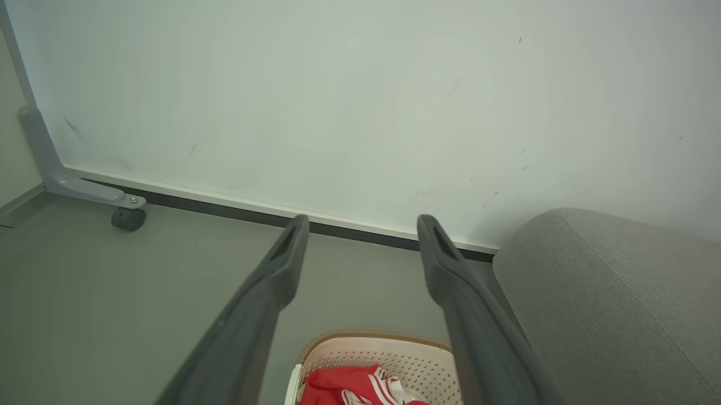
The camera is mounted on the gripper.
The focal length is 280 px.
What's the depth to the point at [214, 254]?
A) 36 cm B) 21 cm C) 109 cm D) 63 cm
D
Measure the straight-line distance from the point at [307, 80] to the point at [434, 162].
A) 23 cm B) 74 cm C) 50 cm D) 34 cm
D
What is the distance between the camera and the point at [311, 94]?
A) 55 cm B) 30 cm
A
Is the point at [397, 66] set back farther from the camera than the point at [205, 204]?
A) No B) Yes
A
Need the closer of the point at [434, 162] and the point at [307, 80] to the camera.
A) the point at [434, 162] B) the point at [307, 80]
B
